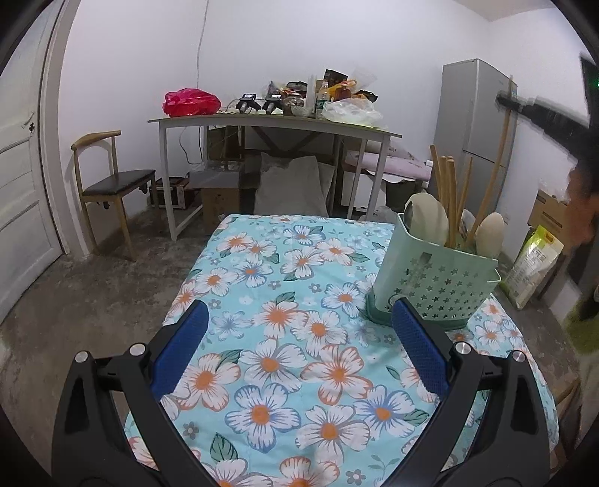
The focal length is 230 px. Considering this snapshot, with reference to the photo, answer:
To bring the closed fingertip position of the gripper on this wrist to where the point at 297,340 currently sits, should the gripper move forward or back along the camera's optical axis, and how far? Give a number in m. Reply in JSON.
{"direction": "forward", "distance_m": 0.113}

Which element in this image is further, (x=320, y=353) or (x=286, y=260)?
(x=286, y=260)

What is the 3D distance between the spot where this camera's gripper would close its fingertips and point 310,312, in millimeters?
166

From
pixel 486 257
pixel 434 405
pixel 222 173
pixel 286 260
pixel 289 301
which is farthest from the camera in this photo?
pixel 222 173

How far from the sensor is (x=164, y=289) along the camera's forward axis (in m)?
0.92

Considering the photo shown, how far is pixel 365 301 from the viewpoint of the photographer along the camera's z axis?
32.4 cm

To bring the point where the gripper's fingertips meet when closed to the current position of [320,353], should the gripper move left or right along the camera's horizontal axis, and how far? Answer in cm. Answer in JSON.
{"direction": "right", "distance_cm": 2.2}

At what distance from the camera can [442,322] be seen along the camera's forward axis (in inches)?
10.89

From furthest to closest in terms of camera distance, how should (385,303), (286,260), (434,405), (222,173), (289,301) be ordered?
(222,173) > (286,260) > (289,301) > (385,303) > (434,405)

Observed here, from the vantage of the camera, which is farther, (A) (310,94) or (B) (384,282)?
(A) (310,94)

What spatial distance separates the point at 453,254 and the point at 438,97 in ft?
8.07

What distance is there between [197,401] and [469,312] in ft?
1.24

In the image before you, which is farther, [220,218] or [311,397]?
[220,218]

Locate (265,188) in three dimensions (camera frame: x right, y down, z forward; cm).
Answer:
(-21.8, -30.5, 139.1)

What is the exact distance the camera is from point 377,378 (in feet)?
0.69

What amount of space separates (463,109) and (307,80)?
4.793 ft

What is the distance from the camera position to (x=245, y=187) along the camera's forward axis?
4.180 ft

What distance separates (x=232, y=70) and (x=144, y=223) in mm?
1658

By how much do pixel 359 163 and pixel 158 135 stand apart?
1619 mm

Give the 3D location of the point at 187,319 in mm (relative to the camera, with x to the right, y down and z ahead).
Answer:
(-50, 36, 88)

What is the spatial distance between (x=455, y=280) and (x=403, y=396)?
150 millimetres

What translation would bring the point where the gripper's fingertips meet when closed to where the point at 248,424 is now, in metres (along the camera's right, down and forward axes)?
(-0.048, 0.136, 0.025)

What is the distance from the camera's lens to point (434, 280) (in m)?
0.24

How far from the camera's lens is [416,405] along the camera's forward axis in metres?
0.18

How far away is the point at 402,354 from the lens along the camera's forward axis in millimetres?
241

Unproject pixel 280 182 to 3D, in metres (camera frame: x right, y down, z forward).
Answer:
(-0.127, -0.355, 1.435)

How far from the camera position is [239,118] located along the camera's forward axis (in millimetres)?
901
